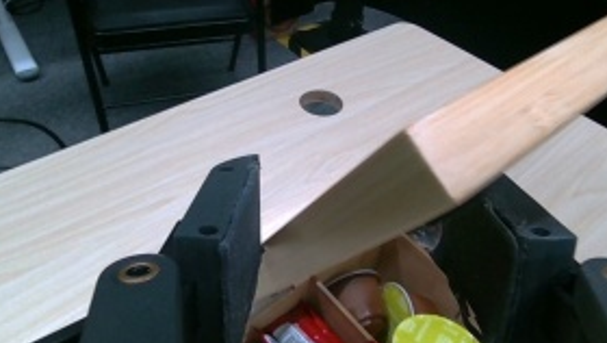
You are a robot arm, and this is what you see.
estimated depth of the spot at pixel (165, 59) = 1.70 meters
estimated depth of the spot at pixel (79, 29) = 1.07 meters
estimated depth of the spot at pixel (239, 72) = 1.67 meters
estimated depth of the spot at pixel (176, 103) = 1.53 meters
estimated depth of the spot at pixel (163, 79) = 1.62 meters
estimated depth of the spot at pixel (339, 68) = 0.59 meters
